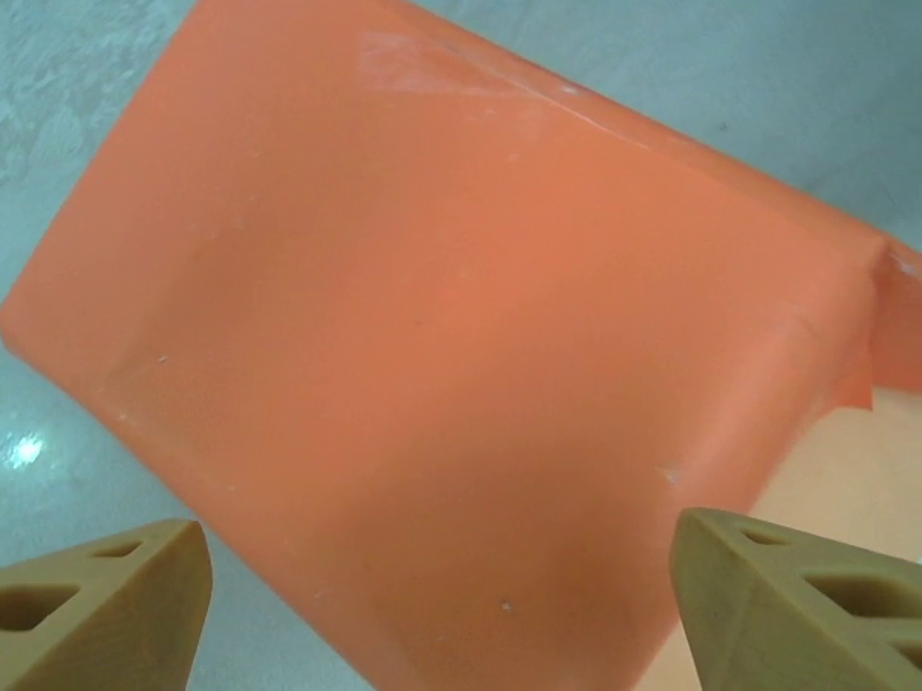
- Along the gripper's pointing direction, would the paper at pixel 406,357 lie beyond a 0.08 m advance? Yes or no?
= No
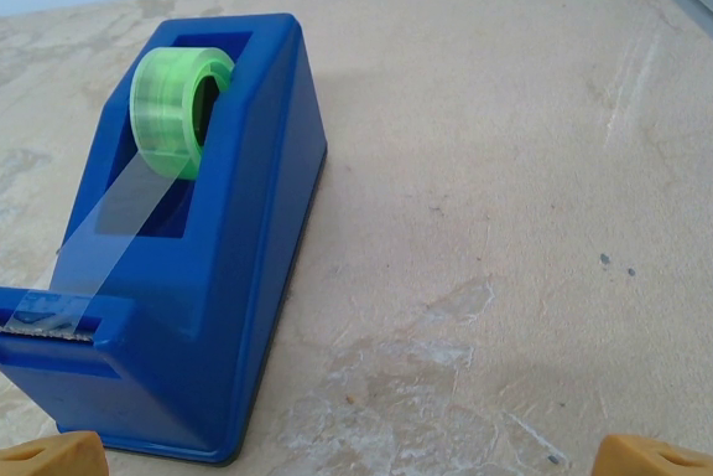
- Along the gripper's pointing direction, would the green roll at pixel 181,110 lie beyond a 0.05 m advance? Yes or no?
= Yes
